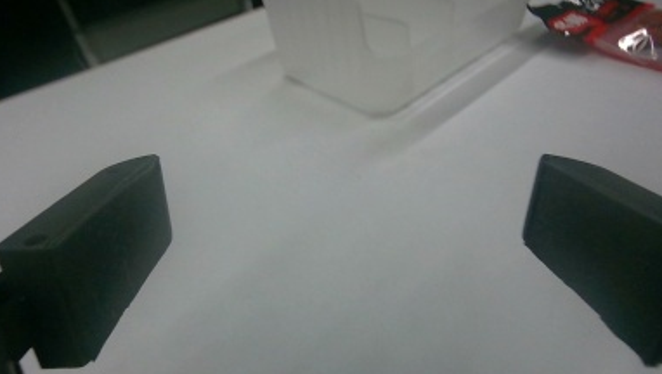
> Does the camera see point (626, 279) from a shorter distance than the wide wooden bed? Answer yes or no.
I can't spot any wide wooden bed.
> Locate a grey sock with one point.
No grey sock in view, so I can't say.
> Point (506, 283) from the packet at (619, 19), distance? Roughly is fine. Answer in a sentence.
The straight-line distance between point (506, 283) and the packet at (619, 19) is 31 cm.
